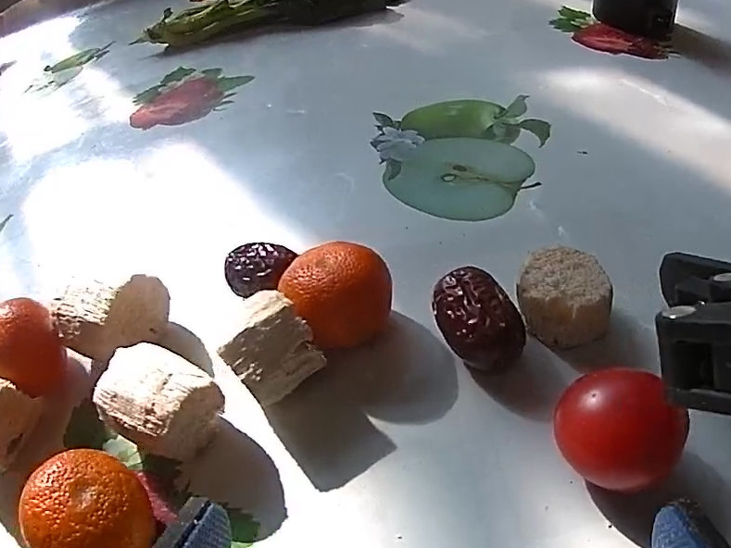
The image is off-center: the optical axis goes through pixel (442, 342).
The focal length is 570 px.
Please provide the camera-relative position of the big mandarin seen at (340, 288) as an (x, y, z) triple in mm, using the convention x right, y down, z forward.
(-27, -15, 150)
